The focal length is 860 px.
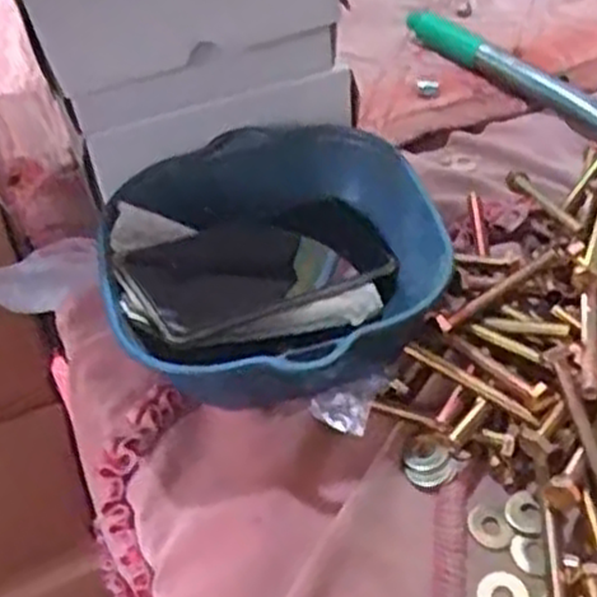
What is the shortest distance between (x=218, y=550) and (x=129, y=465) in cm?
7.9

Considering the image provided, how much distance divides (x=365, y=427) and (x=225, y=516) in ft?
0.29

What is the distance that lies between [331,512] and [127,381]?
153 millimetres

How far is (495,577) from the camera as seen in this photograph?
42.2 centimetres

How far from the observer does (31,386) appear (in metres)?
0.60

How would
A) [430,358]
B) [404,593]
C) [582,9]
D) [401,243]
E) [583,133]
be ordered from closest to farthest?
[404,593] < [430,358] < [401,243] < [583,133] < [582,9]

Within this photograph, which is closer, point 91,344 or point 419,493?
point 419,493

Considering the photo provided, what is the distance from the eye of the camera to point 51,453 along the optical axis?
660 millimetres

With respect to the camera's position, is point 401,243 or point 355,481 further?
point 401,243

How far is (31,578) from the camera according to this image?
0.73m

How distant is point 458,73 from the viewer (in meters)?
0.72

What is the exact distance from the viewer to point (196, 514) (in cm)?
46.0

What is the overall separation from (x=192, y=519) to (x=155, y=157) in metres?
0.23

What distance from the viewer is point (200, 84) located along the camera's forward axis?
526mm

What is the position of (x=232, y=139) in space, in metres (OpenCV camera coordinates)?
(-0.042, -0.101, 0.552)

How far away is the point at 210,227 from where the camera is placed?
0.54m

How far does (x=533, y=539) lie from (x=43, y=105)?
513 mm

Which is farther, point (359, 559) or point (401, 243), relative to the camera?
point (401, 243)

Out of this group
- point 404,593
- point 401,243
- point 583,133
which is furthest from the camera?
point 583,133

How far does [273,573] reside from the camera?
1.398 ft

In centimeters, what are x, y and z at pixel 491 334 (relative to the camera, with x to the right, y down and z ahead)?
(11.0, 2.0, 48.4)

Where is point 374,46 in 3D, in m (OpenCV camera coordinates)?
(0.067, -0.222, 0.750)

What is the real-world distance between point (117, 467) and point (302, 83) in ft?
0.85
